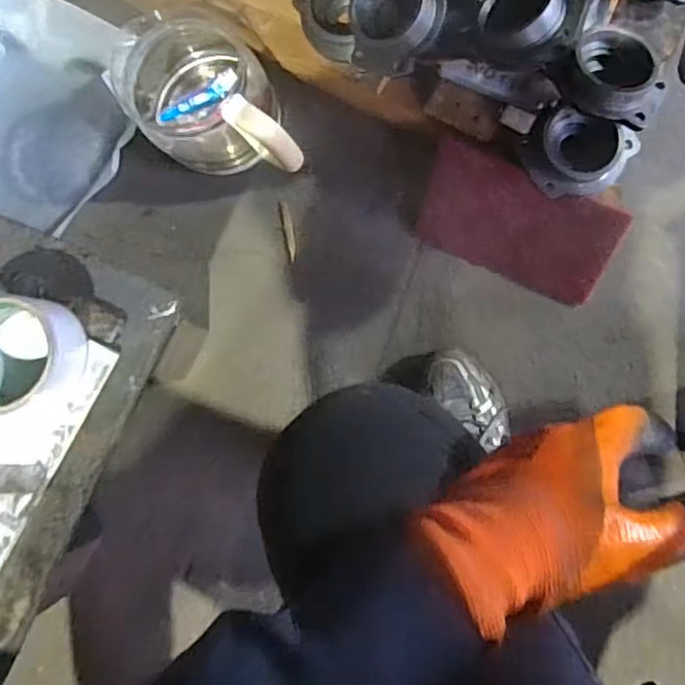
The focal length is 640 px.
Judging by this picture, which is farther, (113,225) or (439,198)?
(113,225)

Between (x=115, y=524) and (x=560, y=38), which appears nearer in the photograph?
(x=560, y=38)

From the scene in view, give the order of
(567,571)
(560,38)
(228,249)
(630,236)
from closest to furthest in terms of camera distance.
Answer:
1. (567,571)
2. (560,38)
3. (630,236)
4. (228,249)

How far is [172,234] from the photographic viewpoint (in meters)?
0.864

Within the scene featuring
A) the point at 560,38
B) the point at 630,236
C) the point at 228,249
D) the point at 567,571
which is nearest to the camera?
the point at 567,571

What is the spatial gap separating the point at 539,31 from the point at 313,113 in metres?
0.366

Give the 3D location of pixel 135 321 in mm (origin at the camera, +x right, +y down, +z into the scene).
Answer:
(-168, -21, 564)

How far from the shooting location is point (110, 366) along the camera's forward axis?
0.565 m

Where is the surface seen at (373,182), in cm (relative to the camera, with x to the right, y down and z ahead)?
(4.2, -21.1, 82.0)

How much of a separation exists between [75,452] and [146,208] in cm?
39.3

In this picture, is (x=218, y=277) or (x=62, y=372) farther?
(x=218, y=277)

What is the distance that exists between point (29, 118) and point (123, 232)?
199 mm

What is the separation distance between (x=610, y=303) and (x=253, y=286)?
0.448 m

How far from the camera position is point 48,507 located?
57.0 centimetres

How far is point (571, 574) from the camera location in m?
0.285

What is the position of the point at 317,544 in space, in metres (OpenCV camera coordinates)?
(-0.010, 0.095, 0.331)

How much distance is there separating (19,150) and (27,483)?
51.2 centimetres

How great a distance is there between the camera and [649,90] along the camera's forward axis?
0.571 m

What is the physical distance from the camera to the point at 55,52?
0.865 meters

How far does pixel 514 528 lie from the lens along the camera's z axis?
0.288 meters

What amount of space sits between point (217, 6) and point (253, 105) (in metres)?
0.147

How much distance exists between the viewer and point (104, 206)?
0.853 m

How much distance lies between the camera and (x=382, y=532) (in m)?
0.332
